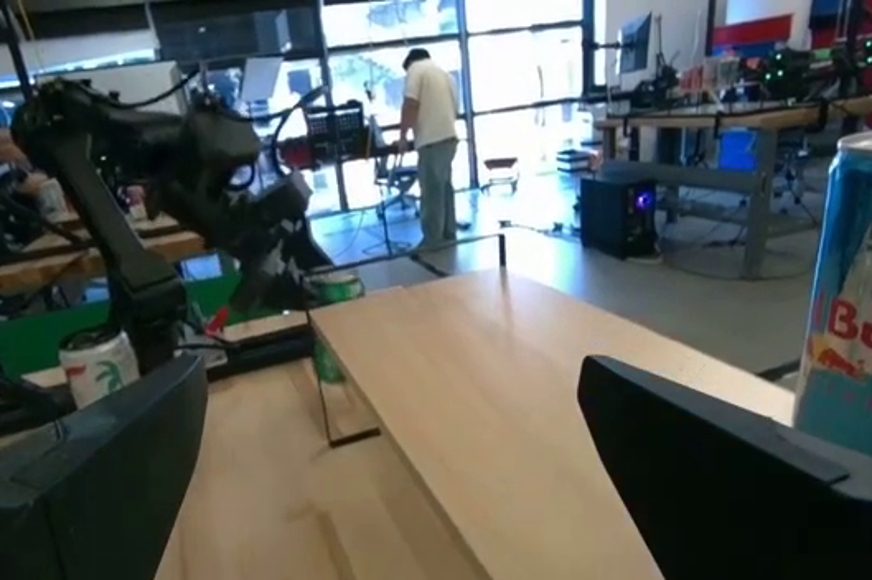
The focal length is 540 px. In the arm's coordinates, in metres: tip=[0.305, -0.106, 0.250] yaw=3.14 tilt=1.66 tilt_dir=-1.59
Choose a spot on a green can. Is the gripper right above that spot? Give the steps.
Green can: at (338, 285)
Going straight down, the gripper lands: below the image
Gap right in the image ≈ -0.040 m
Gap up in the image ≈ 0.433 m
Image right, in the arm's axes = (cos(yaw), sin(yaw)) = (cos(3.14), sin(3.14)) = (-1.000, 0.002)
Image up, in the arm's axes = (-sin(yaw), cos(yaw)) = (-0.002, -1.000)
Move = gap right * image right + gap up * image up = -0.040 * (-1.000, 0.002) + 0.433 * (-0.002, -1.000) = (0.039, -0.433) m
New position = tip + move = (0.305, -0.106) + (0.039, -0.433) = (0.344, -0.539) m
Length of the move = sqrt(0.039^2 + (-0.433)^2) = 0.435 m
Lined up (within 0.02 m)? 0.435 >= 0.02, so no
